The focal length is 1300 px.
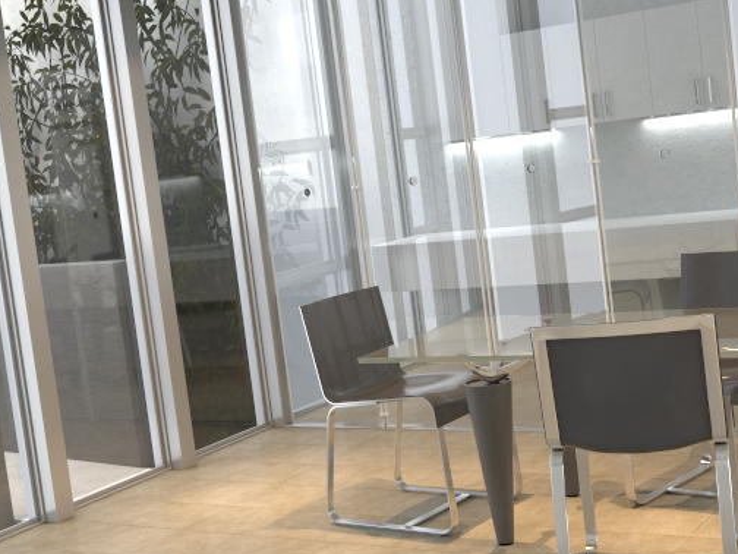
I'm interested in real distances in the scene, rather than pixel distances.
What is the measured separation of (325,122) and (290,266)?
33.6 inches

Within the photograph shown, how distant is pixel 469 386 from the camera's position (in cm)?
480

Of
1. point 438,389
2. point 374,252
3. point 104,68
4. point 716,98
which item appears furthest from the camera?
point 374,252

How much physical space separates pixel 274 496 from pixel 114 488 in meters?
0.93

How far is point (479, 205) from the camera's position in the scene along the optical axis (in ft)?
21.8

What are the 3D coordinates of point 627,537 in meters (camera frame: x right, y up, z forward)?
(0.94, -0.95, 4.84)

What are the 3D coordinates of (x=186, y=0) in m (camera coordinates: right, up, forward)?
(-1.00, 1.51, 7.06)

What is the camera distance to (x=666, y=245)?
6.14 meters

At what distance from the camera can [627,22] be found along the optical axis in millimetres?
6070

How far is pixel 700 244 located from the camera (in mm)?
6071

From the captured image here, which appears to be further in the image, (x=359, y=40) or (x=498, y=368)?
(x=359, y=40)

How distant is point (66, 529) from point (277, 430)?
184 centimetres

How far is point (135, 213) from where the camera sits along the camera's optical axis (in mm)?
6573

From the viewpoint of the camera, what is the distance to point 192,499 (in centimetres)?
607

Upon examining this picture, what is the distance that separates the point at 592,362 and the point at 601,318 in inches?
49.6

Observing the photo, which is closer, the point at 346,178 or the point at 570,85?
the point at 570,85

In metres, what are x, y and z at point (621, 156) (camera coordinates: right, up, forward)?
(1.18, 0.56, 6.17)

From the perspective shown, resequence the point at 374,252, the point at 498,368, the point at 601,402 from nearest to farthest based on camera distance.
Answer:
1. the point at 601,402
2. the point at 498,368
3. the point at 374,252

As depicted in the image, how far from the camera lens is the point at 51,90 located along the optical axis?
20.2ft

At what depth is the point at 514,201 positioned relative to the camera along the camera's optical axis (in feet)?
21.4

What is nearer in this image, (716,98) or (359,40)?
(716,98)

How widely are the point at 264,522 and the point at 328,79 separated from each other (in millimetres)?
2529

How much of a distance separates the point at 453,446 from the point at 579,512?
1390mm
